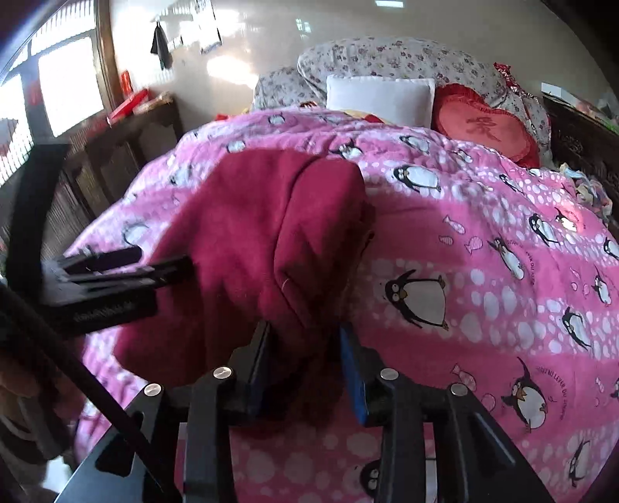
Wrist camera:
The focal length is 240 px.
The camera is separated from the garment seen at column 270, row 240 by 5.9 inches.
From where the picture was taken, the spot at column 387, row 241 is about 7.7 inches away.
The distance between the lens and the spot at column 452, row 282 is 6.4 inches.
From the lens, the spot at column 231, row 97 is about 48.2 inches away.
